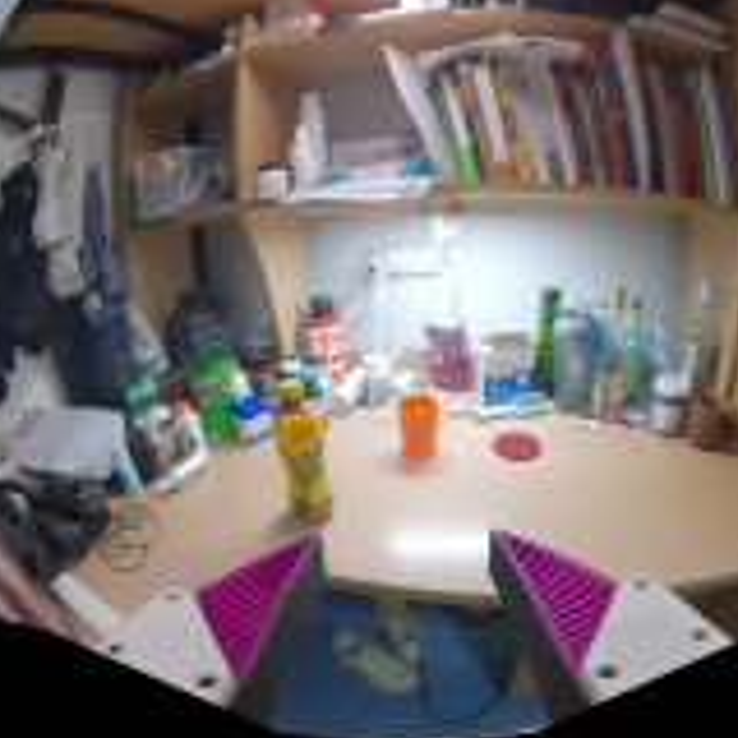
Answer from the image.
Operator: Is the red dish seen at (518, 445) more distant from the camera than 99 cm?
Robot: No
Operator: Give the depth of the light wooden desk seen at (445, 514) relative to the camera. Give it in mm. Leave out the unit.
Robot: 547
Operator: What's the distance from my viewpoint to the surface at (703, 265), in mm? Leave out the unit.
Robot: 664
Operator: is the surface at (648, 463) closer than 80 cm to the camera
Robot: Yes
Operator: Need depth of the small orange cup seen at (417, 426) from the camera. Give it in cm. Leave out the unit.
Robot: 67.1
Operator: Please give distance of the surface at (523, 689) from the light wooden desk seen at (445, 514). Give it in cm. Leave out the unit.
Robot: 70.9
